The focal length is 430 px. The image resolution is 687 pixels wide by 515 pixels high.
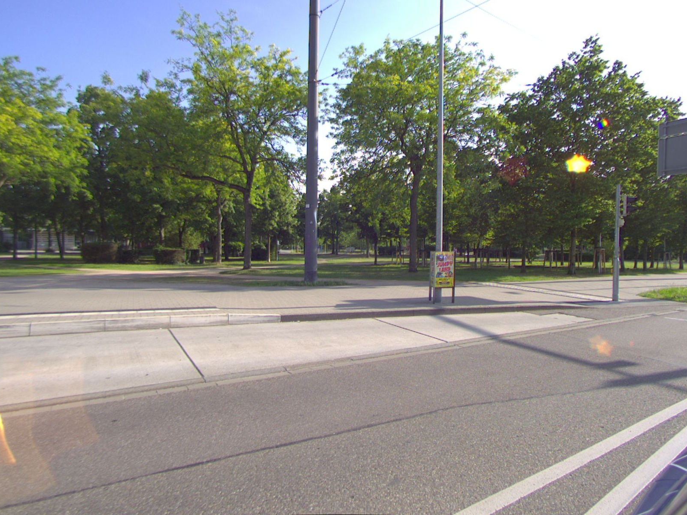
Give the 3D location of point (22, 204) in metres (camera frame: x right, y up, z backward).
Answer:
(-27.14, 4.29, -35.77)

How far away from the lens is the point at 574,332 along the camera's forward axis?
26.3 feet

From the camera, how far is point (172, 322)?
7.45 metres

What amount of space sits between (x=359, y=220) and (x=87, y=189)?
76.7 ft

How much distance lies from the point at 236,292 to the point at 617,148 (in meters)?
20.6

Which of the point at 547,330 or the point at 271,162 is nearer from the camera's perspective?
the point at 547,330

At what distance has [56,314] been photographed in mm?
7291

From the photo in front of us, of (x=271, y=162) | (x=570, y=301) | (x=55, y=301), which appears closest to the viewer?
(x=55, y=301)

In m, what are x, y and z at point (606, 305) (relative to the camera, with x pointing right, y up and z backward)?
(7.13, -1.26, -11.62)

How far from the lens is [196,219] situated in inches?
1479

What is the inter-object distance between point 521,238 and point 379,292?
12.5 meters

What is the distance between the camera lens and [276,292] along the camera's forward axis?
1225 centimetres

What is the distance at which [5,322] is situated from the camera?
6.44 m

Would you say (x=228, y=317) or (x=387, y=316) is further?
(x=387, y=316)

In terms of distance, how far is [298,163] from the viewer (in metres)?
20.9

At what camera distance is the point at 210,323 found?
768cm

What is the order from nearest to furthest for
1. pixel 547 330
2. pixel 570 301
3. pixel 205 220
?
1. pixel 547 330
2. pixel 570 301
3. pixel 205 220

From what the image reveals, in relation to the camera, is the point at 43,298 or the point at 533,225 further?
the point at 533,225

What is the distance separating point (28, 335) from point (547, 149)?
2266 centimetres

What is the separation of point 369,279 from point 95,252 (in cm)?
2626

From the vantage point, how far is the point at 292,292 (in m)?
12.4

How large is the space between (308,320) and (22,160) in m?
23.9

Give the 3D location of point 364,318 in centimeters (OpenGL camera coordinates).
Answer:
(43, -119, -873)
